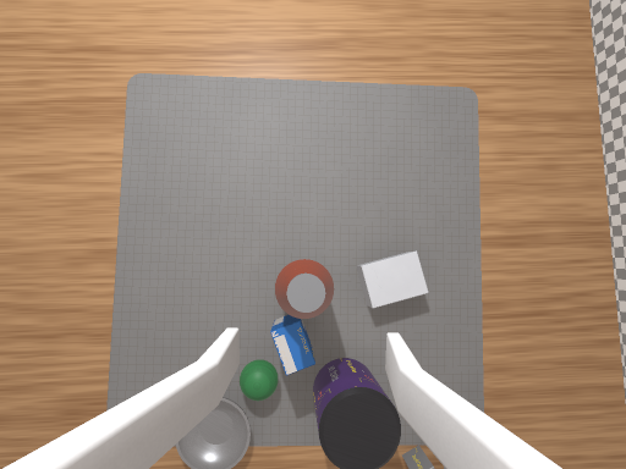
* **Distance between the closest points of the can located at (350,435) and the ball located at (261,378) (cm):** 4
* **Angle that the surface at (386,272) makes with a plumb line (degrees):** 90
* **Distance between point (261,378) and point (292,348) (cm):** 6
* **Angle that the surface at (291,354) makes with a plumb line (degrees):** 90
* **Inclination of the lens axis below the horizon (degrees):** 85
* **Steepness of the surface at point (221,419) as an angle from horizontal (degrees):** 1
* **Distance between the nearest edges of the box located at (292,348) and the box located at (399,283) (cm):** 8
